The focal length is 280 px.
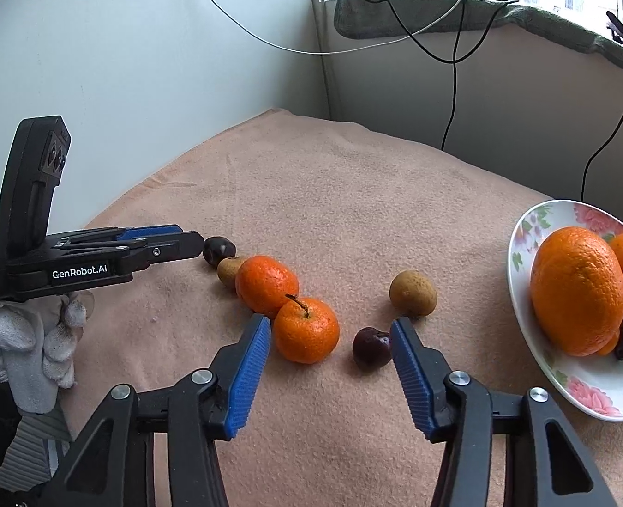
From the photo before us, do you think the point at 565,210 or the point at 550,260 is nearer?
the point at 550,260

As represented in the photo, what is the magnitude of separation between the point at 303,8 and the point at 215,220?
431mm

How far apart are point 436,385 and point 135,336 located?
0.211 metres

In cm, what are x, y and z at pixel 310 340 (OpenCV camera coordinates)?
(-0.1, 4.5, 14.1)

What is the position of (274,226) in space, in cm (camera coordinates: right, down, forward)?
(-3.3, -2.3, 24.7)

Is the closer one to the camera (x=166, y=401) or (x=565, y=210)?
(x=166, y=401)

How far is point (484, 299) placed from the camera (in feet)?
0.529

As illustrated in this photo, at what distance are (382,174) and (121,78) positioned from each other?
344 millimetres

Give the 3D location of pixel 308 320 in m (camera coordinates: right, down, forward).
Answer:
(-0.001, 0.035, 0.145)

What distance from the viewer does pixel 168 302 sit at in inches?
8.06

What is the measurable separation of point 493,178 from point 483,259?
0.386 feet

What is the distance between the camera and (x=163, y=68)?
283 mm

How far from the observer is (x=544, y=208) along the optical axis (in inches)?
6.36

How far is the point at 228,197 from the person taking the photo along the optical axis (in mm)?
289

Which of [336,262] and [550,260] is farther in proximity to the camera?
[336,262]

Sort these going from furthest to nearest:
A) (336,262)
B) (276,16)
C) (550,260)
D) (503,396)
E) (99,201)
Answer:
(276,16) → (99,201) → (336,262) → (550,260) → (503,396)

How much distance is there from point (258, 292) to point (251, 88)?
0.382 m

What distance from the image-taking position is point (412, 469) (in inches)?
4.05

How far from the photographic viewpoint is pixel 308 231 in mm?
232

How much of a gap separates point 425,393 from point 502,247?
0.169m

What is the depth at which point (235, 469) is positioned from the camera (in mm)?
117

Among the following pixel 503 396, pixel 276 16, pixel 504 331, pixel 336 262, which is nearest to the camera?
pixel 503 396

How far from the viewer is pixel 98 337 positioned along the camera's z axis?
18.8cm
